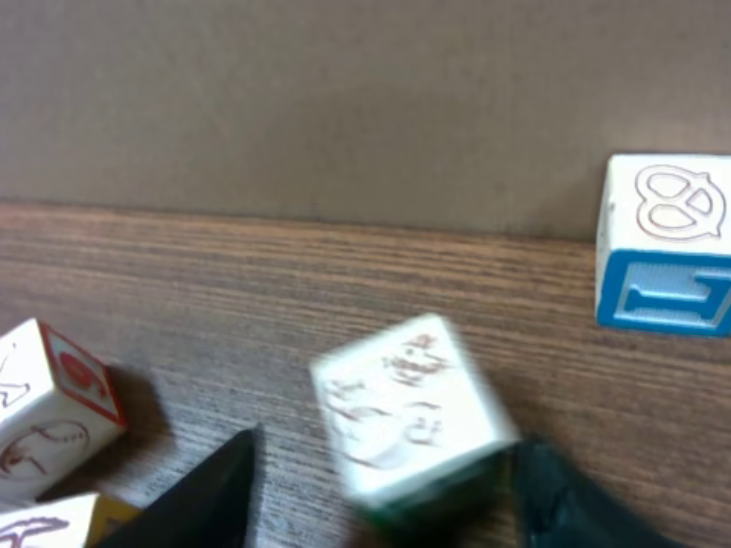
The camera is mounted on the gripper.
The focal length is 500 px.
Operator: Could a small rightward step, from the camera's view, help line the gripper up with the brown drawing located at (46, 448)?
Robot: no
Operator: Suppose two grippers wait at opposite side edges of the image. Which one, left or right, has the shorter reach to the brown drawing?
Robot: left
